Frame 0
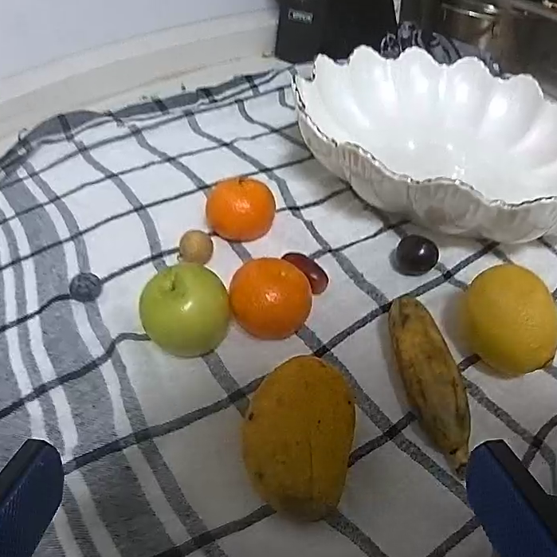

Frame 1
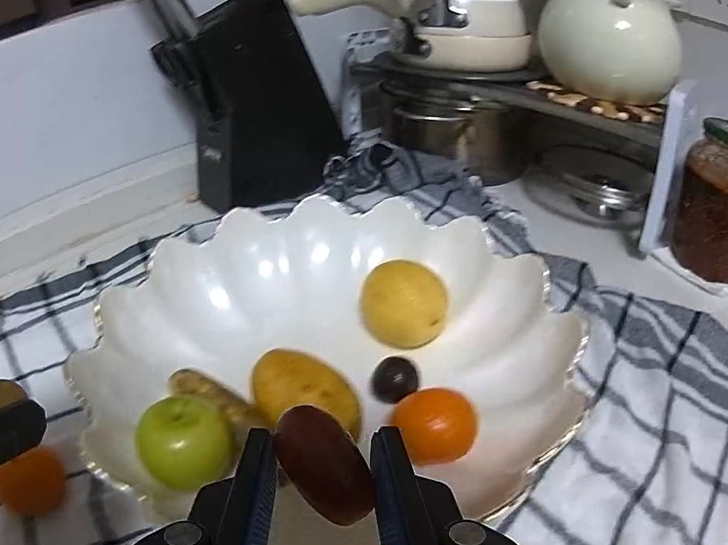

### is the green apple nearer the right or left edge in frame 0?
left

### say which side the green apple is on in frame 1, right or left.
left

